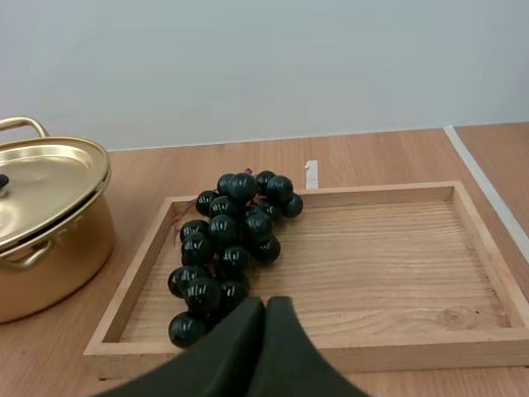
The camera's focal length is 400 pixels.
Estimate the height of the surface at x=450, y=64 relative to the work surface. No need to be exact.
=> 75 mm
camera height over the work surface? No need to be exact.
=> 216 mm
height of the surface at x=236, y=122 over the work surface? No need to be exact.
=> 25 mm
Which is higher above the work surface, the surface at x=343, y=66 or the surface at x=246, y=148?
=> the surface at x=343, y=66
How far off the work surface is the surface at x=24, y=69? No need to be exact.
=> 108 mm
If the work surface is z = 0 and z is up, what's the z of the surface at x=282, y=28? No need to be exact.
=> 126 mm
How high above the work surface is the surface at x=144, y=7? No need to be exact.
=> 157 mm
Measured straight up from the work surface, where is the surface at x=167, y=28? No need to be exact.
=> 136 mm
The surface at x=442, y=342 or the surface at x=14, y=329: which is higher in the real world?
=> the surface at x=442, y=342
